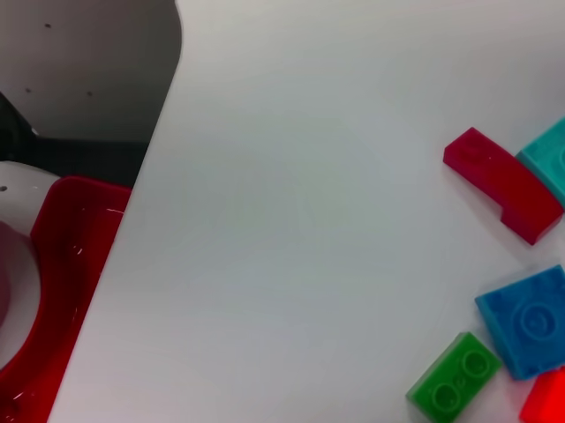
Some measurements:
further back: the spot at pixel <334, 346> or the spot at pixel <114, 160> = The spot at pixel <114, 160>
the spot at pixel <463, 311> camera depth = 200 mm
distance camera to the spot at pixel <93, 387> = 192 mm
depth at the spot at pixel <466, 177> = 211 mm
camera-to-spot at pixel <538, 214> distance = 201 mm
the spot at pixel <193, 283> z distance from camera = 203 mm
